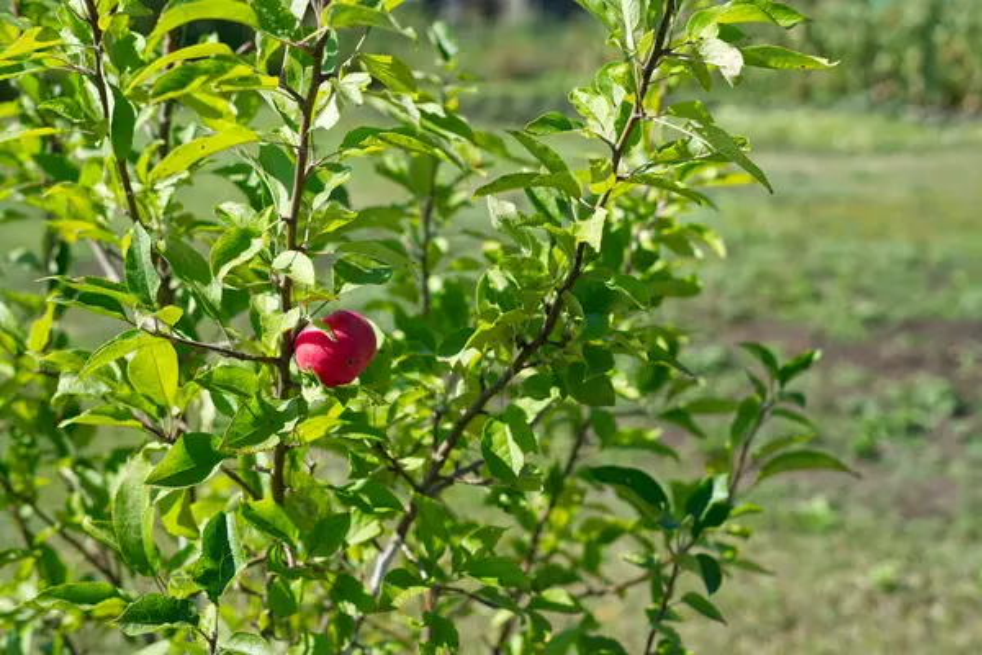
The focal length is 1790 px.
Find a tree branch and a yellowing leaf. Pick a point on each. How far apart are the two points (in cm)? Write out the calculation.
Tree branch: at (545, 325), depth: about 144.9 cm
Yellowing leaf: at (200, 151), depth: about 138.8 cm
Gap in the image plane: about 30.1 cm
Depth gap = 144.9 - 138.8 = 6.1 cm
Straight-line distance = sqrt(gap in the image plane^2 + depth gap^2) = sqrt(30.1^2 + 6.1^2) = 30.7 cm
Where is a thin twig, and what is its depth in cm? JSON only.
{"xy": [292, 246], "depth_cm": 137.5}
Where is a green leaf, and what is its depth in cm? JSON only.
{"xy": [136, 516], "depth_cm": 144.4}
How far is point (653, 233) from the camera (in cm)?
188.9
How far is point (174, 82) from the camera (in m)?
1.354
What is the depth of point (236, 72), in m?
1.332
